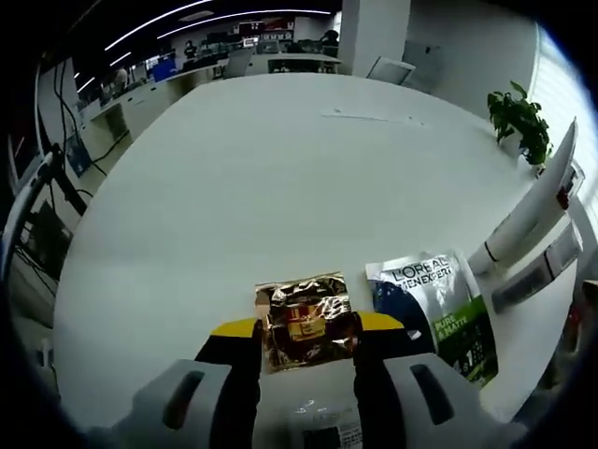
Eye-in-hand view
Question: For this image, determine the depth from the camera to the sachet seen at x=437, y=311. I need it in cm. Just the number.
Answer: 12.2

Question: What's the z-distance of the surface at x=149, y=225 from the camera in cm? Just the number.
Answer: 17.2

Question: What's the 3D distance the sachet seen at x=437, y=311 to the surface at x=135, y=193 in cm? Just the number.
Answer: 38.0

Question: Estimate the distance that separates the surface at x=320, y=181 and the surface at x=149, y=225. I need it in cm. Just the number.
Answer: 20.4

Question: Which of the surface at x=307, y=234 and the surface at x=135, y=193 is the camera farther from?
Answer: surface at x=135, y=193

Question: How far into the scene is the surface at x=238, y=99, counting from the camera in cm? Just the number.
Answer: 42.8

